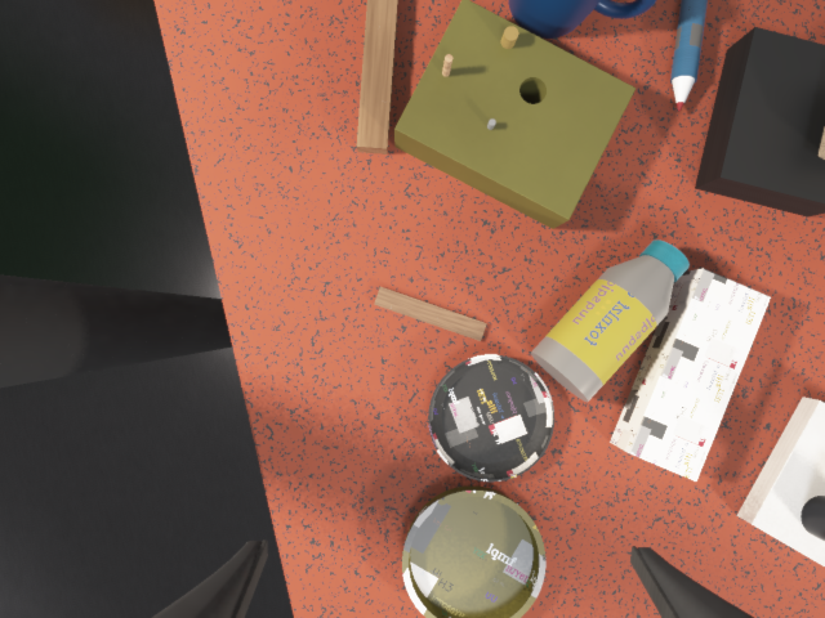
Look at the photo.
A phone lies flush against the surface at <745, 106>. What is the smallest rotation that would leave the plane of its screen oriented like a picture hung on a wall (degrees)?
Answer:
90°
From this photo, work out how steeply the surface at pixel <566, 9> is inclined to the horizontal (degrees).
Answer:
88°
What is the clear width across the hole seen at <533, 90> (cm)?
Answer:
2 centimetres
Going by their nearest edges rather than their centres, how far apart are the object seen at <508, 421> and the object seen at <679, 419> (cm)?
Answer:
5 centimetres
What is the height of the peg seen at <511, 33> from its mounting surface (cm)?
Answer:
1 centimetre
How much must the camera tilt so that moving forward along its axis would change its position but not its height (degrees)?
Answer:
88°
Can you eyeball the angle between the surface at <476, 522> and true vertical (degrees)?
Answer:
90°
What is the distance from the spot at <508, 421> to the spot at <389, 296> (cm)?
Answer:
13 centimetres
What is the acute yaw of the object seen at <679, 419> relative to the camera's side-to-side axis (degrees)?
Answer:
67°
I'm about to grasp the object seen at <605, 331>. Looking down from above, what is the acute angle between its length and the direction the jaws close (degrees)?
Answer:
48°
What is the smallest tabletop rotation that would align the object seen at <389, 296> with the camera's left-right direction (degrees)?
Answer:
19°
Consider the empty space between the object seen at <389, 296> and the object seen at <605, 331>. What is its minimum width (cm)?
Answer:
4 centimetres
